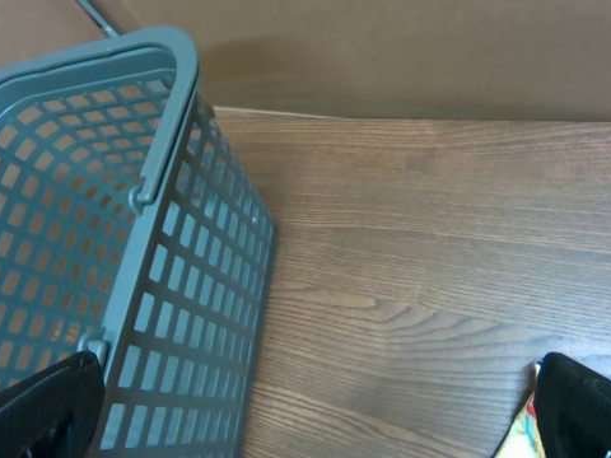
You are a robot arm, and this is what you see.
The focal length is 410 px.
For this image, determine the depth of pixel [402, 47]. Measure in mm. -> It's roughly 484 mm from the lens.
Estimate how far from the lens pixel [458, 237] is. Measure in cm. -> Around 47.1 cm.
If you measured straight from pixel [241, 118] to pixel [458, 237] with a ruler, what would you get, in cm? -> They're about 40.1 cm apart.
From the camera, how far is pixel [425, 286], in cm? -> Around 46.0 cm.
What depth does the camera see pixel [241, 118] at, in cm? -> Roughly 68.4 cm from the viewpoint.
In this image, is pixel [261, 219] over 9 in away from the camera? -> Yes
